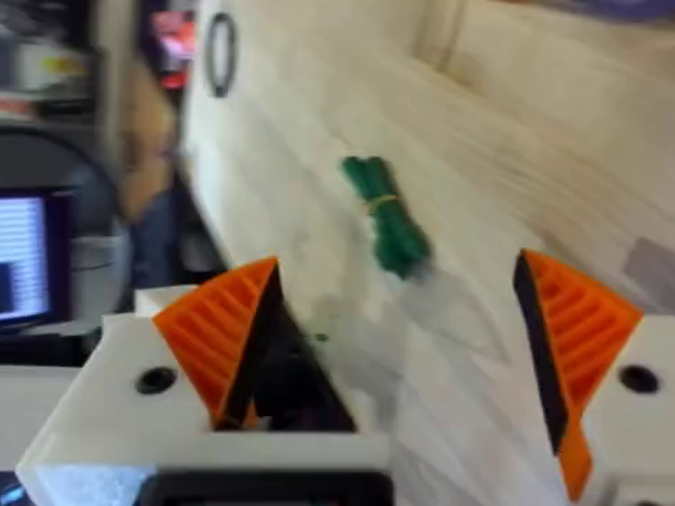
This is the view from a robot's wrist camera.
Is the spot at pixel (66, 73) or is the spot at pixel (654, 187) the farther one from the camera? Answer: The spot at pixel (66, 73)
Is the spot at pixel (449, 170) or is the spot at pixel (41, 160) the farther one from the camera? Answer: The spot at pixel (41, 160)
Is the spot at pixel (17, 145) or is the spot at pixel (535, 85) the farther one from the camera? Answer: The spot at pixel (17, 145)
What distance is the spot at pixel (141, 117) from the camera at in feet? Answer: 5.7 feet
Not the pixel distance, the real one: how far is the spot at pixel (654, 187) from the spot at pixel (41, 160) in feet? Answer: 13.1 feet
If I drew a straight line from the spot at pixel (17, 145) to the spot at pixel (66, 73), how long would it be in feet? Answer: 2.2 feet
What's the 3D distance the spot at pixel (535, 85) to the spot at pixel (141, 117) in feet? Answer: 5.5 feet
